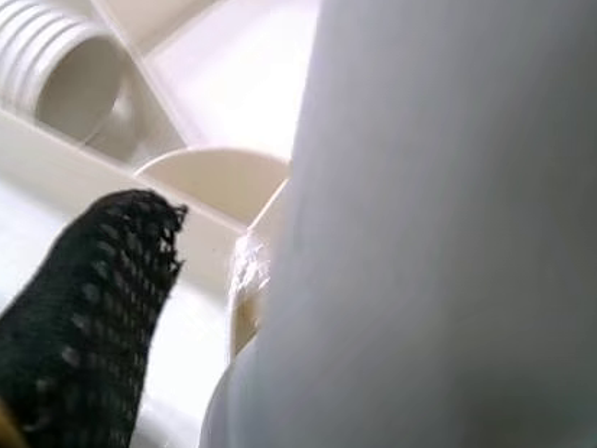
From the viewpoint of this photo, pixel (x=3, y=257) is 146mm away.
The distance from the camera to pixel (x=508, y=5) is 47mm.
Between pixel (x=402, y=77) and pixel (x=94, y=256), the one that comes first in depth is pixel (x=402, y=77).
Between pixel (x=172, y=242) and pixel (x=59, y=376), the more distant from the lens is pixel (x=172, y=242).
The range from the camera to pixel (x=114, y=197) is 90mm.
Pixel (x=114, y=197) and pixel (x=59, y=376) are 36mm apart.
